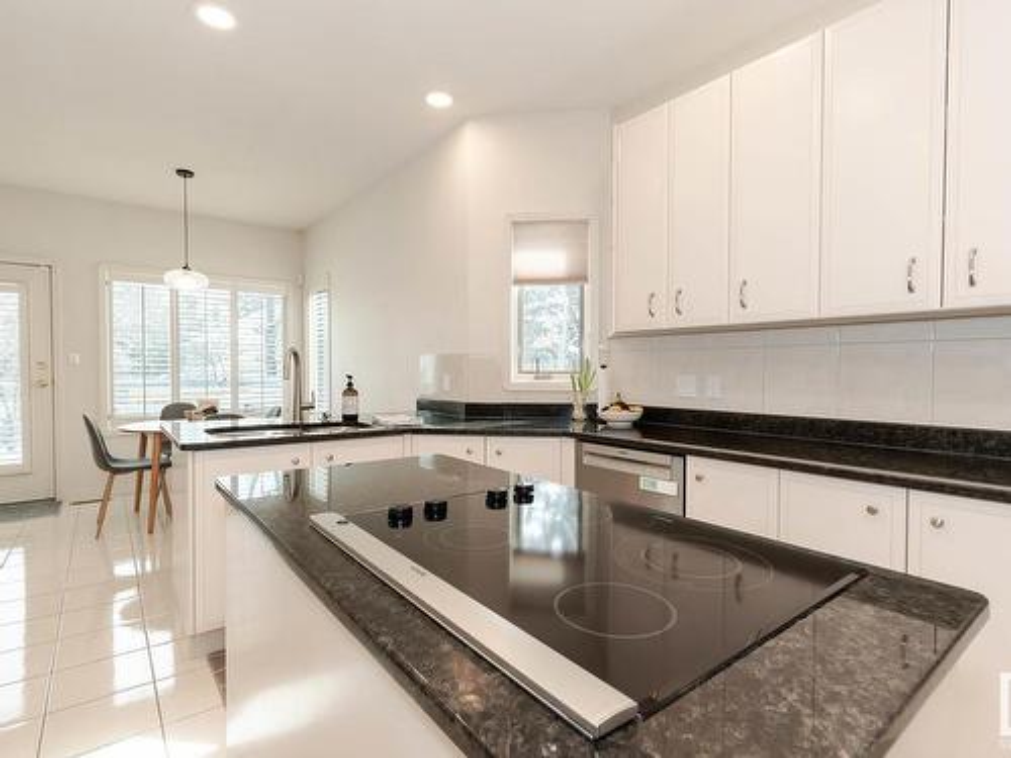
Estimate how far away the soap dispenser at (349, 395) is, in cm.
301.0
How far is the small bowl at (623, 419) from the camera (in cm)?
290.4
